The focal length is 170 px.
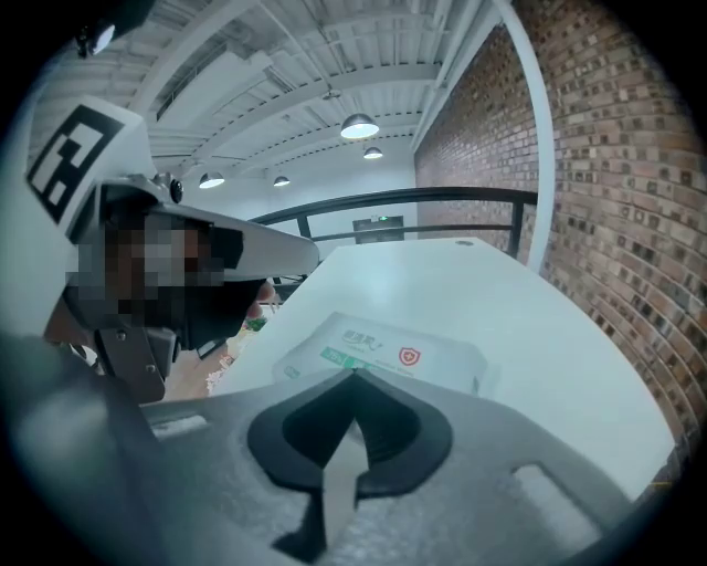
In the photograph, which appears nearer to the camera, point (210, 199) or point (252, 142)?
point (252, 142)

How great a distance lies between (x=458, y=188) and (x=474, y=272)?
0.726 meters

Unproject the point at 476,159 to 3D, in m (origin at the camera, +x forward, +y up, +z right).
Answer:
(1.344, 1.366, 1.336)

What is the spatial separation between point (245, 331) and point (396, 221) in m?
6.383

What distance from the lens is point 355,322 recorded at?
0.892 feet

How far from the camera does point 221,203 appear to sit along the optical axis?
410.6 centimetres

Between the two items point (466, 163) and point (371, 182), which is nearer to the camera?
point (466, 163)

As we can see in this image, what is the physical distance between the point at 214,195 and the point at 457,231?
6.291 m

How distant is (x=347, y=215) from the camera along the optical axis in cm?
614.5

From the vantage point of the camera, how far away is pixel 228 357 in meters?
1.144

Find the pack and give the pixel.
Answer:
(387, 353)

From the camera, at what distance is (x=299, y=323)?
289 millimetres

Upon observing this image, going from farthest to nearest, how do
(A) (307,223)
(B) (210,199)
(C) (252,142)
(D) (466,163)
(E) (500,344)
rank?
(B) (210,199)
(C) (252,142)
(D) (466,163)
(A) (307,223)
(E) (500,344)

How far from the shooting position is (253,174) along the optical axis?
5.004m

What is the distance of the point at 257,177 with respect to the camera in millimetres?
5223

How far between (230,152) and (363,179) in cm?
426.1

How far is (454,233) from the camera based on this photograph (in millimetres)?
2364

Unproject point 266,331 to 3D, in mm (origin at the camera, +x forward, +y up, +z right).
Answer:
(280, -87, -162)
